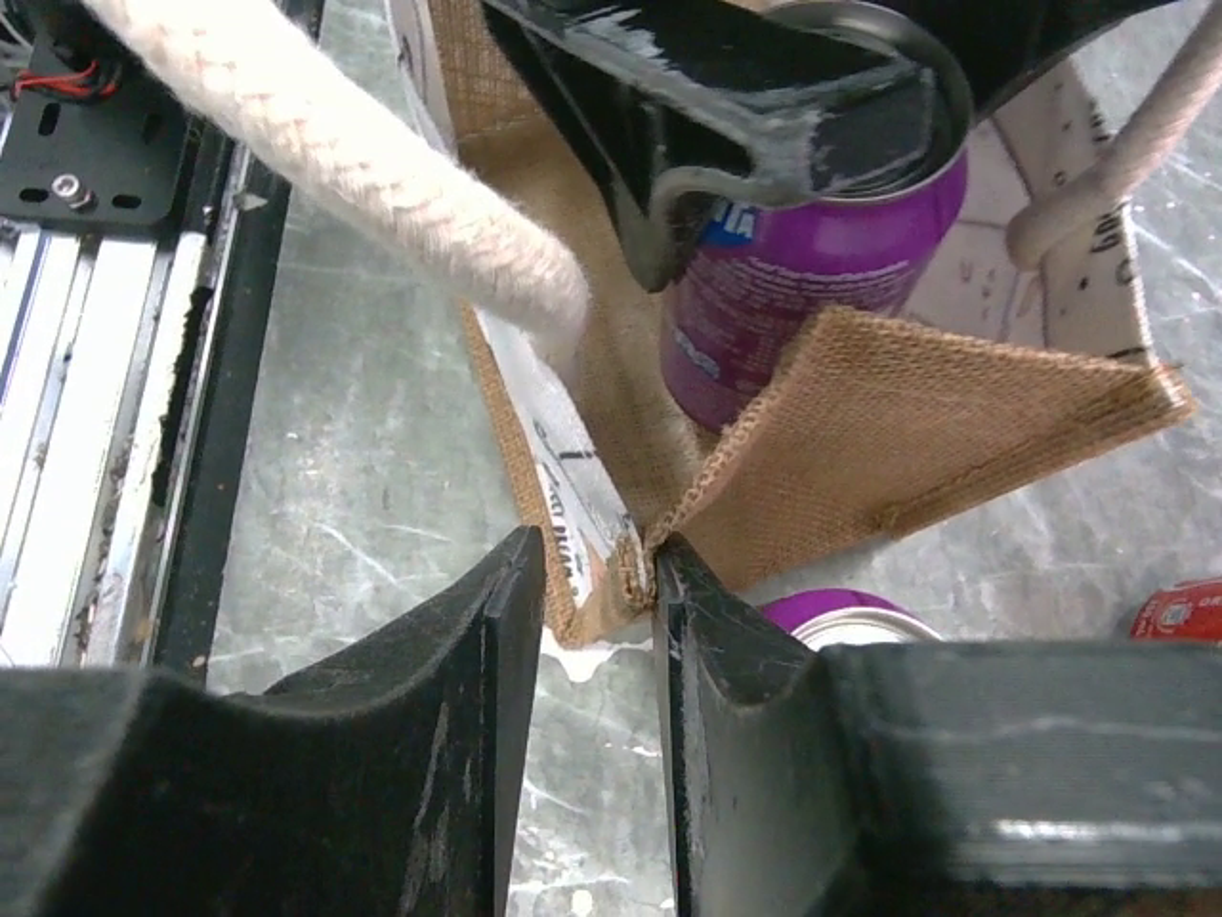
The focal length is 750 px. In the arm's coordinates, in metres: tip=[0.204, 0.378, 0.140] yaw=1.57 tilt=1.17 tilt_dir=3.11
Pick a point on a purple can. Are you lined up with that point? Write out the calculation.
Purple can: at (766, 268)
Spot straight below the gripper: (609, 537)
Error right in the picture ≈ 0.031 m
Error up in the picture ≈ 0.055 m
Picture right, in the arm's axes = (cos(yaw), sin(yaw)) = (cos(1.57), sin(1.57)) = (0.001, 1.000)
Picture up, in the arm's axes = (-sin(yaw), cos(yaw)) = (-1.000, 0.001)
Move = error right · picture right + error up · picture up = 0.031 · (0.001, 1.000) + 0.055 · (-1.000, 0.001) = (-0.055, 0.031) m
Target = tip + move = (0.204, 0.378) + (-0.055, 0.031) = (0.149, 0.409) m
Distance to move = √((-0.055)² + 0.031²) = 0.063 m
Lined up (within 0.02 m)? 0.063 ≥ 0.02, so no
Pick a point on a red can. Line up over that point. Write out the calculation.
Red can: at (1180, 612)
Spot straight below the gripper: (609, 537)
Error right in the picture ≈ 0.202 m
Error up in the picture ≈ -0.006 m
Picture right, in the arm's axes = (cos(yaw), sin(yaw)) = (cos(1.57), sin(1.57)) = (0.001, 1.000)
Picture up, in the arm's axes = (-sin(yaw), cos(yaw)) = (-1.000, 0.001)
Move = error right · picture right + error up · picture up = 0.202 · (0.001, 1.000) + (-0.006) · (-1.000, 0.001) = (0.006, 0.202) m
Target = tip + move = (0.204, 0.378) + (0.006, 0.202) = (0.210, 0.580) m
Distance to move = √(0.006² + 0.202²) = 0.202 m
Lined up already (within 0.02 m)? 0.202 ≥ 0.02, so no
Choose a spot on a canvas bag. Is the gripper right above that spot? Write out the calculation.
Canvas bag: at (1012, 373)
Spot straight below the gripper: (609, 537)
Error right in the picture ≈ 0.079 m
Error up in the picture ≈ 0.031 m
Picture right, in the arm's axes = (cos(yaw), sin(yaw)) = (cos(1.57), sin(1.57)) = (0.001, 1.000)
Picture up, in the arm's axes = (-sin(yaw), cos(yaw)) = (-1.000, 0.001)
Move = error right · picture right + error up · picture up = 0.079 · (0.001, 1.000) + 0.031 · (-1.000, 0.001) = (-0.031, 0.079) m
Target = tip + move = (0.204, 0.378) + (-0.031, 0.079) = (0.173, 0.457) m
Distance to move = √((-0.031)² + 0.079²) = 0.085 m
Lined up (within 0.02 m)? 0.085 ≥ 0.02, so no
